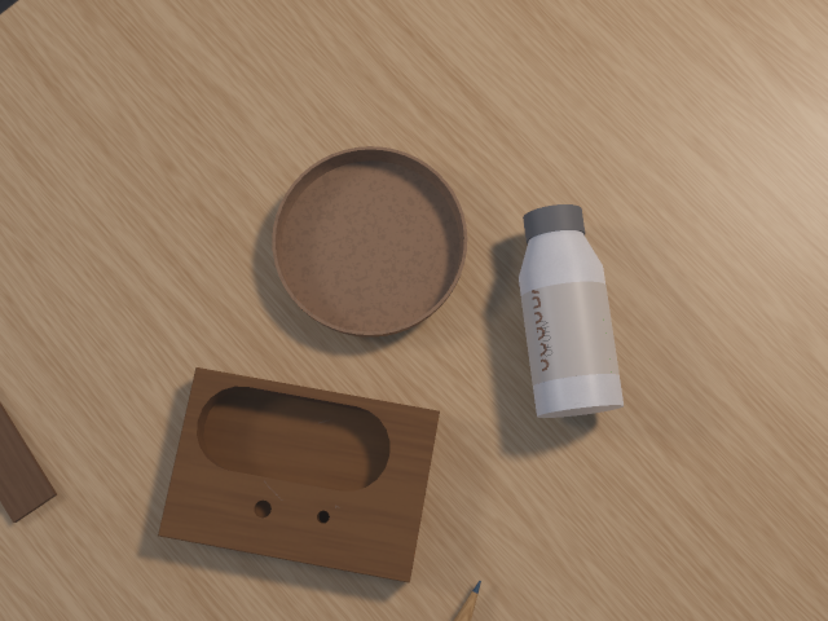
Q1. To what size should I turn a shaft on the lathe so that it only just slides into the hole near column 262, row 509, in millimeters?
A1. 8 millimeters

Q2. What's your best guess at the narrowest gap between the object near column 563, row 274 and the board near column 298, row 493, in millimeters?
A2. 47 millimeters

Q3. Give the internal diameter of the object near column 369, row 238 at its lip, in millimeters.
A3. 96 millimeters

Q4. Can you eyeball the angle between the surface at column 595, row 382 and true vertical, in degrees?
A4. 74 deg

